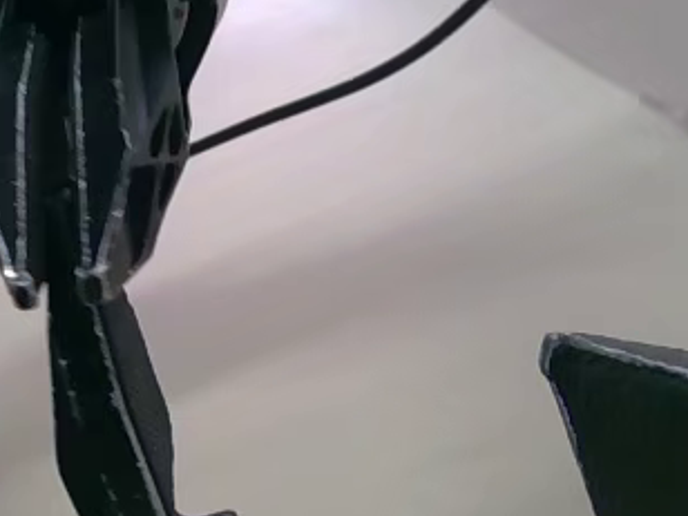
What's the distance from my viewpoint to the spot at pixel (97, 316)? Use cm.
around 11.0 cm
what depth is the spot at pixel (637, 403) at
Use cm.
around 9.1 cm
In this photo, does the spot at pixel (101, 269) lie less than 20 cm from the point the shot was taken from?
yep
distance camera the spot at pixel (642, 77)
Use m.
around 0.464 m
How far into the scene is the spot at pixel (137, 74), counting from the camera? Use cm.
around 13.7 cm
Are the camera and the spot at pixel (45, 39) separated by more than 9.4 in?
nope
